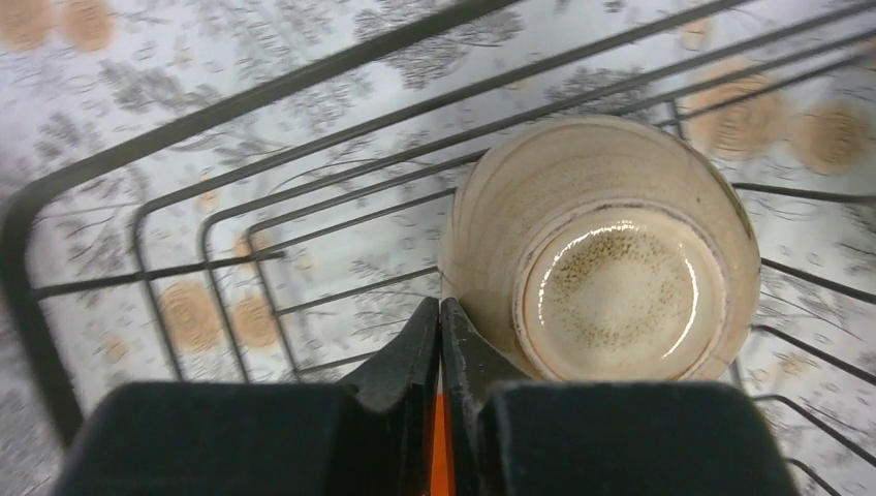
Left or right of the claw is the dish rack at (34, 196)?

left

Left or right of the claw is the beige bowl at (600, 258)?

right

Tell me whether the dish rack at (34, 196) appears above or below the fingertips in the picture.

Above.

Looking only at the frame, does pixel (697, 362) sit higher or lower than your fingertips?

Lower.

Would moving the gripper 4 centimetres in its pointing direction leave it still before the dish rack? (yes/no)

Yes.

